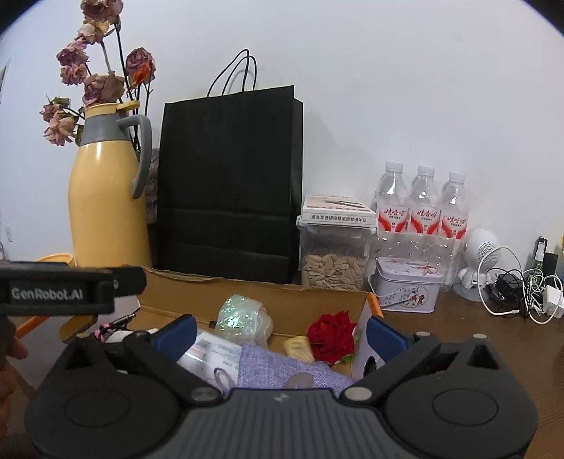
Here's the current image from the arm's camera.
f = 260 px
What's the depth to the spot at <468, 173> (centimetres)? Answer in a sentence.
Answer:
Seen from the camera, the spot at <468, 173> lies at a depth of 40.3 cm.
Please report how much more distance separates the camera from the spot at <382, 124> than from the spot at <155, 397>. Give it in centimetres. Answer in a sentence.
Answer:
How much farther the spot at <382, 124> is than the spot at <155, 397> from the camera: 36.8 cm.
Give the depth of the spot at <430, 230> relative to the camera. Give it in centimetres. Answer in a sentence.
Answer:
The spot at <430, 230> sits 40.7 cm from the camera.
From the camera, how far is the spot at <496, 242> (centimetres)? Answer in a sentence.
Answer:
The distance between the camera and the spot at <496, 242> comes out to 37.1 cm.
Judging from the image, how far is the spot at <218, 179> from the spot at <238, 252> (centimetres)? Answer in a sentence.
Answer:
The distance of the spot at <218, 179> from the spot at <238, 252> is about 12.4 cm.
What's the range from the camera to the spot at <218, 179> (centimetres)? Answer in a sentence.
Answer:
The camera is separated from the spot at <218, 179> by 40.8 cm.
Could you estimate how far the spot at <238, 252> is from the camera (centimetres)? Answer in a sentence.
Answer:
Seen from the camera, the spot at <238, 252> lies at a depth of 43.0 cm.
